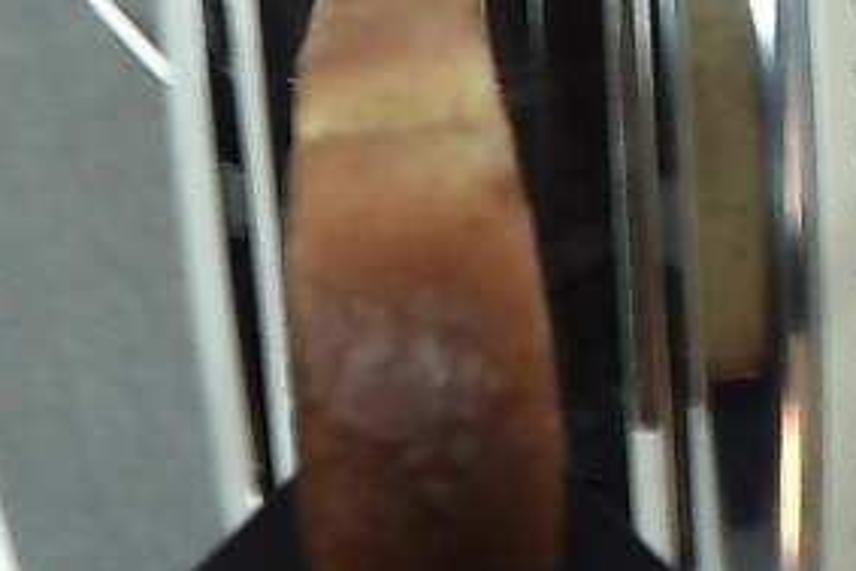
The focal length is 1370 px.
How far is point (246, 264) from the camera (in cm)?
32.2
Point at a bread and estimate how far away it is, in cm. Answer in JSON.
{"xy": [409, 264], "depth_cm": 8.6}
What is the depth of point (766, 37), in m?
0.23
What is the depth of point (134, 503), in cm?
67.0
